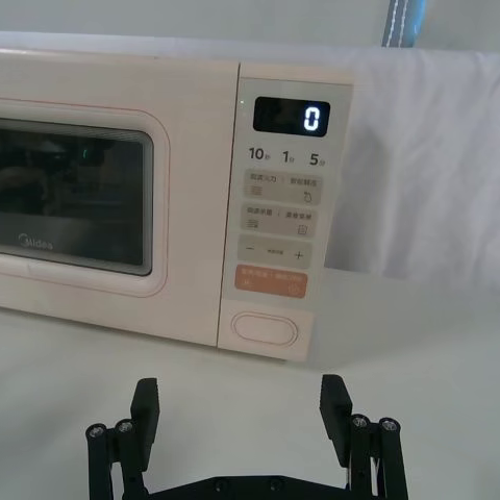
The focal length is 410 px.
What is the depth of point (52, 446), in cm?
28.0
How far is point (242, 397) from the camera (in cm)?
33.8
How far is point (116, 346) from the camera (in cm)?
38.4
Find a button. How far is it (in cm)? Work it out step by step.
Position in the image: (267, 329)
Opposite edges: (231, 323), (297, 334)
Apparent span = sqrt((297 - 231)**2 + (334 - 323)**2) = 67 px
Real span ~ 5.7 cm
Distance = focal length * real span / apparent span = 410 * 5.7 / 67 = 34.9 cm
